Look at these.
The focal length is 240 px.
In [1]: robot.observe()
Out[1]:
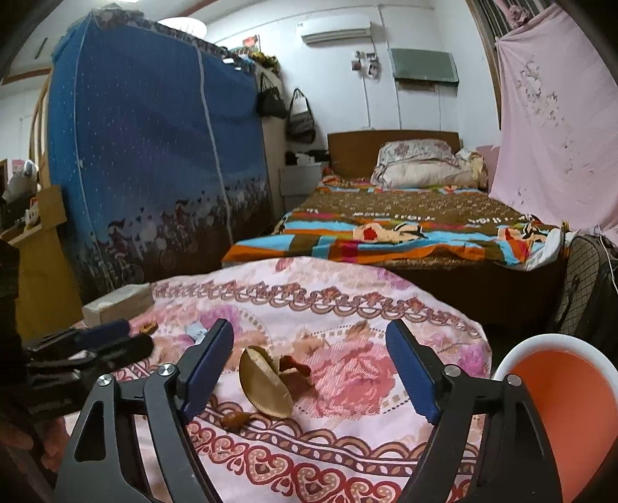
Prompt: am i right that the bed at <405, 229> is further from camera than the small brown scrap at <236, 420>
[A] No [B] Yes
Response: B

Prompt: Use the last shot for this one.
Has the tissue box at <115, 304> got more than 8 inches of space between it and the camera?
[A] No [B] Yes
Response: B

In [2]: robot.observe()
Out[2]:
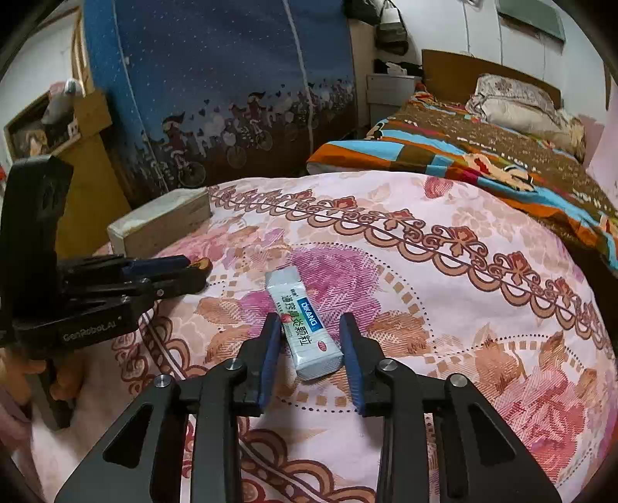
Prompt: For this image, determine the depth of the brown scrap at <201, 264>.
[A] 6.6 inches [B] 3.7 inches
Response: A

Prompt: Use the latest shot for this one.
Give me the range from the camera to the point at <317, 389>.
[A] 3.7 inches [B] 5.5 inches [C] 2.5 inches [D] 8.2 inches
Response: A

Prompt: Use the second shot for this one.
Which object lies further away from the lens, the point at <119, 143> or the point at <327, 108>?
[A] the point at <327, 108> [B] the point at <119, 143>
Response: A

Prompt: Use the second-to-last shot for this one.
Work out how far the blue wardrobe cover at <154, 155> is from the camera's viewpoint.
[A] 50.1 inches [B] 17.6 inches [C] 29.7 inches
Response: C

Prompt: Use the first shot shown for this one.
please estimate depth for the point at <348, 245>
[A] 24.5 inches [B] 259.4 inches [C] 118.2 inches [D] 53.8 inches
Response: A

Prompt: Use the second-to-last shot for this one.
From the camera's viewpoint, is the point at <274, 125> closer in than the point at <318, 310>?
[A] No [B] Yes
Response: A

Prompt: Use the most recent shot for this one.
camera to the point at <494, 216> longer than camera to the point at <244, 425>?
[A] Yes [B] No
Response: A

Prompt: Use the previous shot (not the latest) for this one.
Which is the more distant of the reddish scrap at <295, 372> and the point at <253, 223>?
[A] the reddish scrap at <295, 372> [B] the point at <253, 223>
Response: B

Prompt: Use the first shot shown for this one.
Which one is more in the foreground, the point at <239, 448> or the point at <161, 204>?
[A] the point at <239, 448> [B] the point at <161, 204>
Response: A

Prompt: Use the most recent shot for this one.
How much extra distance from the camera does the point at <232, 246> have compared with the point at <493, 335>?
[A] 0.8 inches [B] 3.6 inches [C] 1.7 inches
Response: B

